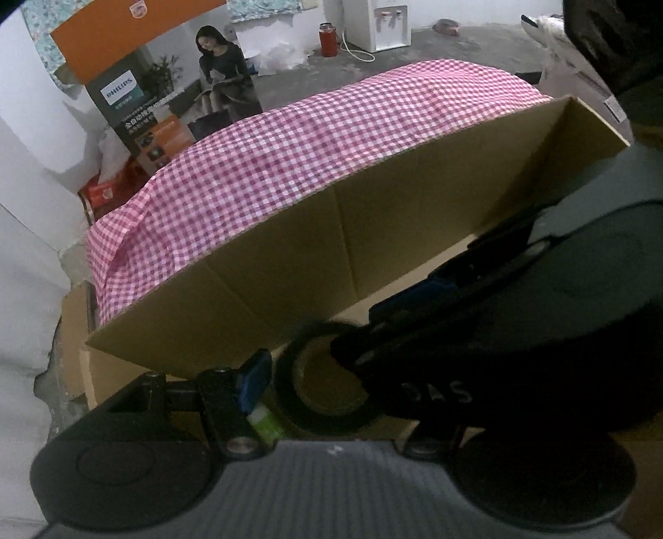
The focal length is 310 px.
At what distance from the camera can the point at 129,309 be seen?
103 mm

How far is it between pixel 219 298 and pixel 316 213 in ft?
0.184

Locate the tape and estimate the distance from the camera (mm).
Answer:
[290, 398], 175 mm

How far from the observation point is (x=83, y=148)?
0.942m

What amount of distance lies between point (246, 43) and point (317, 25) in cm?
38.2

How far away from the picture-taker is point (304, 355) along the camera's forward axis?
7.34 inches

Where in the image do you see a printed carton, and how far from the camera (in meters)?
[166,103], 0.688 meters

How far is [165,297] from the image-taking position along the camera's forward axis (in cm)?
11.1

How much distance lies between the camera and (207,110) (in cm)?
78.9

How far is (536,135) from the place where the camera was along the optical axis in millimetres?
149

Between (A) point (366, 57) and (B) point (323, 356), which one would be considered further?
(A) point (366, 57)

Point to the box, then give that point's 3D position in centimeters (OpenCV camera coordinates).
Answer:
[290,265], at (-1.9, -0.8, 13.9)

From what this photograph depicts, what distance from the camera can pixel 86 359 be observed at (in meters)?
0.094

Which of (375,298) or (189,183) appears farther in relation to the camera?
(189,183)

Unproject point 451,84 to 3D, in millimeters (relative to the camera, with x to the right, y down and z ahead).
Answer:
(138, -233, 290)

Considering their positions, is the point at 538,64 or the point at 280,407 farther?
the point at 538,64

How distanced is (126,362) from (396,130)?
0.939 feet

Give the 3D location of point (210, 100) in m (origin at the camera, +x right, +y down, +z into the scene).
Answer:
(-0.376, -0.555, 0.769)

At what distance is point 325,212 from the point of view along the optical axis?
0.123 metres

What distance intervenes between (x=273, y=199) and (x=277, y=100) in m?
1.110
